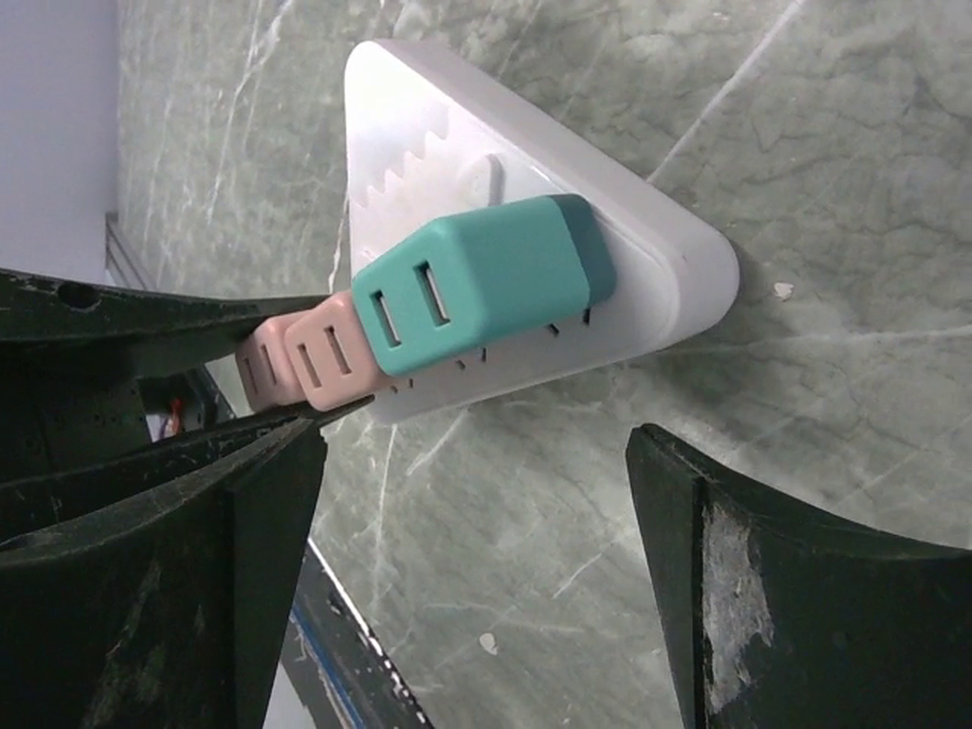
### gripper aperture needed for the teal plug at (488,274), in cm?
2.4 cm.

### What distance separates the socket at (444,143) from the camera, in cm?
16.4 cm.

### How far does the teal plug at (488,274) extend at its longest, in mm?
56 mm.

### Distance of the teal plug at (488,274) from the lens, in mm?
111 mm.

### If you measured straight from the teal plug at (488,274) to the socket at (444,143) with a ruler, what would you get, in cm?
6.9 cm.

